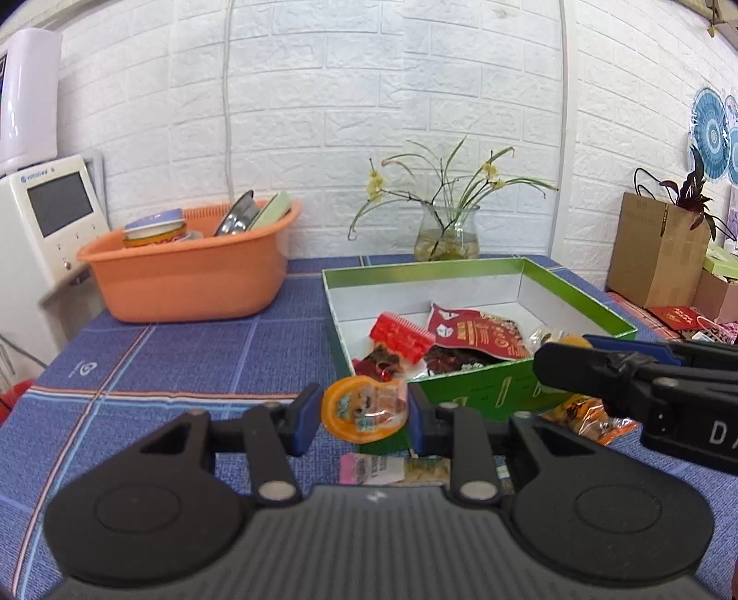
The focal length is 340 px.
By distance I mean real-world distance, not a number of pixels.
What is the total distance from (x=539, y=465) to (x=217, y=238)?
1.187ft

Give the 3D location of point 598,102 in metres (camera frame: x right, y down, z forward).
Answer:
(0.487, -0.459, 0.551)

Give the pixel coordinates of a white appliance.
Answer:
[46,221]

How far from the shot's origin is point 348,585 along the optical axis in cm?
3.7

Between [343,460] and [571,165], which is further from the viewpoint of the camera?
[571,165]

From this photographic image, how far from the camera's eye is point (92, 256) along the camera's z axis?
1.032 feet

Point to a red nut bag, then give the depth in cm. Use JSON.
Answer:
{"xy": [480, 332], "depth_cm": 34.8}

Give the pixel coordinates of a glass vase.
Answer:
(445, 235)

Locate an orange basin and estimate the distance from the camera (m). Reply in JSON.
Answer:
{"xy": [194, 267], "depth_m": 0.355}

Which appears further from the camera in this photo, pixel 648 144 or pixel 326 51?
pixel 648 144

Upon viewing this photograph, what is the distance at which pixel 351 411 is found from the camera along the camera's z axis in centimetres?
14.3

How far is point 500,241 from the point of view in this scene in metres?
0.681

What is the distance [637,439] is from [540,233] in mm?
544

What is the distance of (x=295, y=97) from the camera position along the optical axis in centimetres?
50.7

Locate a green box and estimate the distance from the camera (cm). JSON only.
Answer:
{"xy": [480, 392], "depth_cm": 23.4}

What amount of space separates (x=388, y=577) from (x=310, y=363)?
314 millimetres

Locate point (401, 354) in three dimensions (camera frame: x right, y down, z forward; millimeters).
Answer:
(17, 37, 271)

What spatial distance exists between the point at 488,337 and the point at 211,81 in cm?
61.4

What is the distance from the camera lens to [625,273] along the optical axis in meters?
0.682

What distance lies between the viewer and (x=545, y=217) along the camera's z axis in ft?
2.189

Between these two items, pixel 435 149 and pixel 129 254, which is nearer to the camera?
pixel 129 254

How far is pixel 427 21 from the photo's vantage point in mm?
461

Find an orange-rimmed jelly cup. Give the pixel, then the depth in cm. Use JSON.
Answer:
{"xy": [365, 408], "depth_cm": 14.4}
